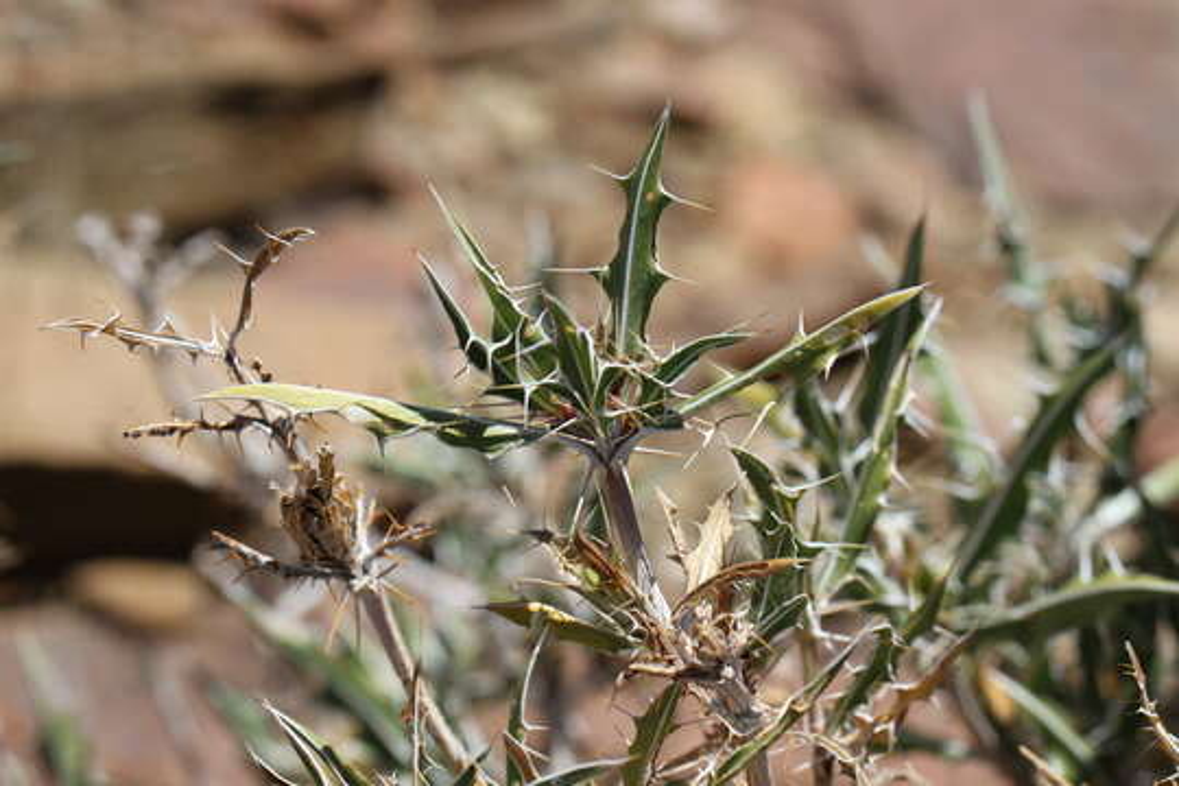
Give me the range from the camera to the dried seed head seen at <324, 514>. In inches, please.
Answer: It's 17.0 inches away.
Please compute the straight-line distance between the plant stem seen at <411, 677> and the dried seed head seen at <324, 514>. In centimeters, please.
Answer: It's about 4.3 centimeters.
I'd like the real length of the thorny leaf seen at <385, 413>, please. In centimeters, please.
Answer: I make the thorny leaf seen at <385, 413> about 6.2 centimeters.
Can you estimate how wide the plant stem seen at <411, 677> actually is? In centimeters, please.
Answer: Probably around 0.3 centimeters.
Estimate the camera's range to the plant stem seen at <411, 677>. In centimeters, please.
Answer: 45.4 centimeters, roughly.
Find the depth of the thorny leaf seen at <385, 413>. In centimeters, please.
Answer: That's 42.1 centimeters.
